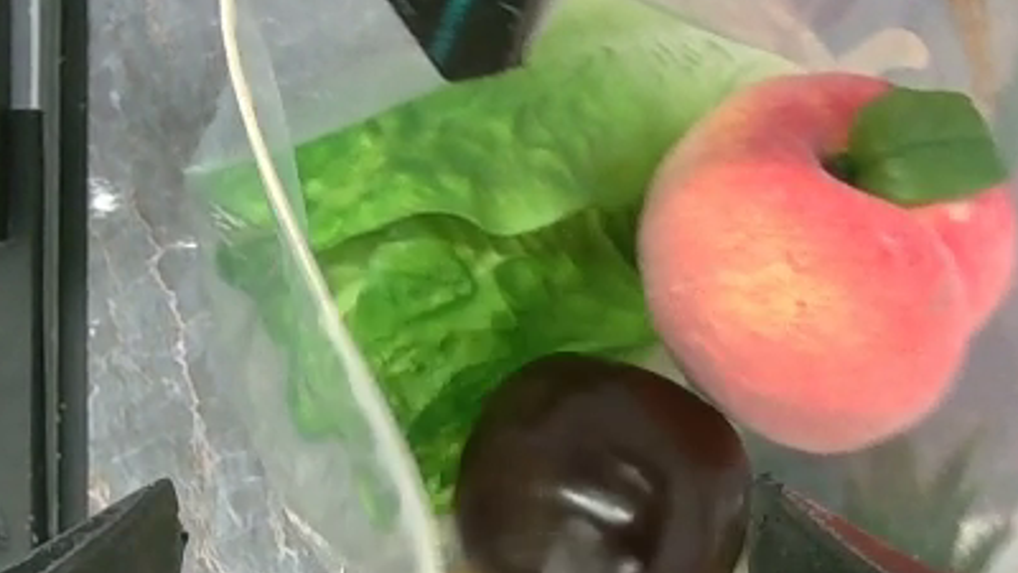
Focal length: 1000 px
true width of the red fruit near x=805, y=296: 5.2 cm.
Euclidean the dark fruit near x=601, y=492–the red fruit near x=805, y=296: 5.4 cm.
